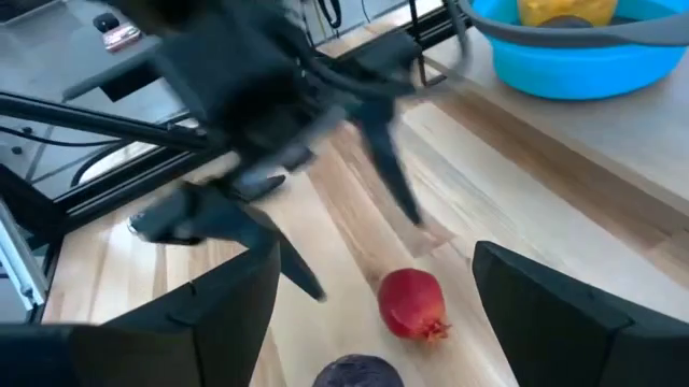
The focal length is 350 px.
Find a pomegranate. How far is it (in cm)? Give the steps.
Position in the image: (412, 303)
Edge pixels: (404, 269), (419, 341)
Apparent size = √((419 - 404)² + (341 - 269)²) = 74 px
True size ≈ 4.6 cm
Depth = focal length · true size / apparent size = 350 · 4.6 / 74 = 21.8 cm
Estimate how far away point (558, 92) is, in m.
0.281
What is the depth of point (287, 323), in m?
0.281
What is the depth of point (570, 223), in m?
0.269
